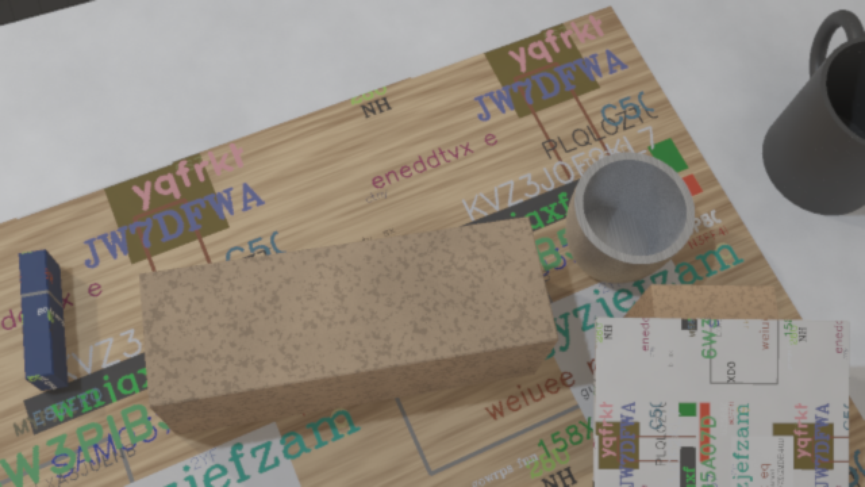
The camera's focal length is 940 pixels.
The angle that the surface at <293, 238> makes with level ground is 0 degrees.
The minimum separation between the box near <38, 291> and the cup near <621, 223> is 28.1 centimeters.
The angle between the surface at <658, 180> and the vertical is 1 degree.
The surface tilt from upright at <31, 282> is 90 degrees.
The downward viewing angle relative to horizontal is 68 degrees.
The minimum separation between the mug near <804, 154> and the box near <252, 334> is 17.7 centimeters.
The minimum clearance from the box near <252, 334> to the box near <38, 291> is 5.4 centimeters.
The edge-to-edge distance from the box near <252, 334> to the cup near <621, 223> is 3.0 centimeters.
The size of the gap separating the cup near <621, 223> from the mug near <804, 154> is 8.1 centimeters.
